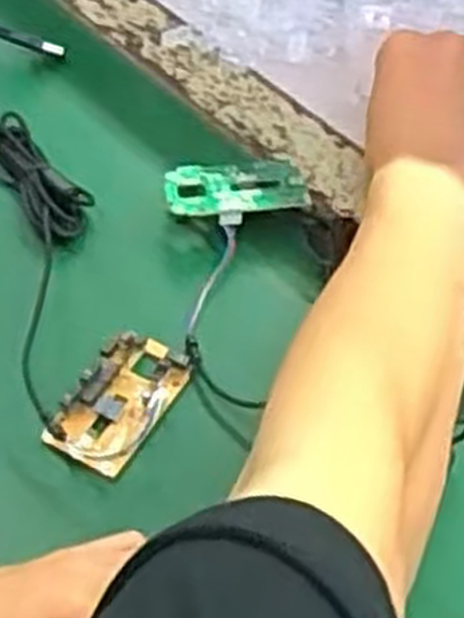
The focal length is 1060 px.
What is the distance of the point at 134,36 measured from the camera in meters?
0.721

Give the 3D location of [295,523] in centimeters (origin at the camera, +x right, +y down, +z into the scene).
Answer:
(1.8, 6.2, 31.0)

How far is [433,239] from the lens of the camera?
0.482 m

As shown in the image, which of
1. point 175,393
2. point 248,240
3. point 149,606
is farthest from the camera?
point 248,240

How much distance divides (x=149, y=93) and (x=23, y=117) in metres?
0.084

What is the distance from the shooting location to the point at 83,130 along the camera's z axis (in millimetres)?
667

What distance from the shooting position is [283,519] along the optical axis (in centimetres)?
31.2

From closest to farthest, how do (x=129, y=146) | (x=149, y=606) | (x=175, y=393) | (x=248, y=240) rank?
(x=149, y=606) → (x=175, y=393) → (x=248, y=240) → (x=129, y=146)

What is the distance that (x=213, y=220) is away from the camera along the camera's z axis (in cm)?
60.1

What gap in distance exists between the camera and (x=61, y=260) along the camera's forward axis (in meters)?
0.601

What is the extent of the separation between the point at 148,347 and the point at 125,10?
0.959ft

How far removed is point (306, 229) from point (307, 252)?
0.015 metres

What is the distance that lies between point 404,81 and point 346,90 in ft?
0.255

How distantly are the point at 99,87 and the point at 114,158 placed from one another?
68 mm

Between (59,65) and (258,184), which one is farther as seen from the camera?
(59,65)

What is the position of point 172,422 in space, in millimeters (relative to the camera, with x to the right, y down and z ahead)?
(-30, 57, 528)

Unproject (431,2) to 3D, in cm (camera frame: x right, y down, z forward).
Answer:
(13.6, -21.1, 75.2)

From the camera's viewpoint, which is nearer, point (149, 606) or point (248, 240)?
point (149, 606)

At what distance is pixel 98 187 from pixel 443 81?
20.5cm

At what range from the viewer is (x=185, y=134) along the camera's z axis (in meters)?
0.657

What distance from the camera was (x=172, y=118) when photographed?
0.671m

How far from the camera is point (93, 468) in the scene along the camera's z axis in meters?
0.506
